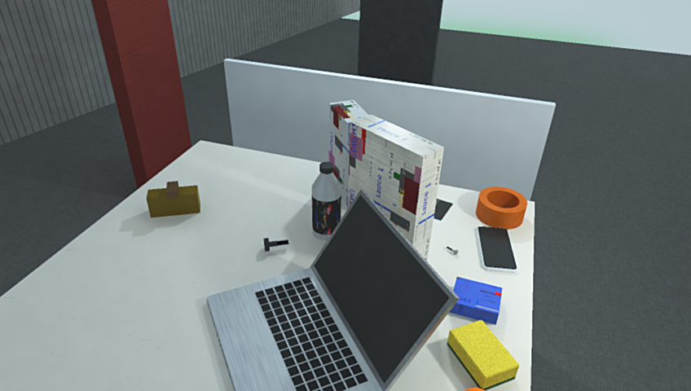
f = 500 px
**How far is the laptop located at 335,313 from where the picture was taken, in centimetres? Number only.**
92.0

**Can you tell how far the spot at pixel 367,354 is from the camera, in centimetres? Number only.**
83.1

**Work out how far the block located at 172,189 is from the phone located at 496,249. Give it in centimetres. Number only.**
74.2

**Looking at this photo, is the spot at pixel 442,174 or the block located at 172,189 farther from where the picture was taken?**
spot at pixel 442,174

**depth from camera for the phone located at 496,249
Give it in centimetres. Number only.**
109.1

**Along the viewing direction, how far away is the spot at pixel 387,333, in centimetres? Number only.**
81.2

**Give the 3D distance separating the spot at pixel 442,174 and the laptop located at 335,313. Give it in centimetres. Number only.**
74.8

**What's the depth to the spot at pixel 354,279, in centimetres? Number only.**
91.0

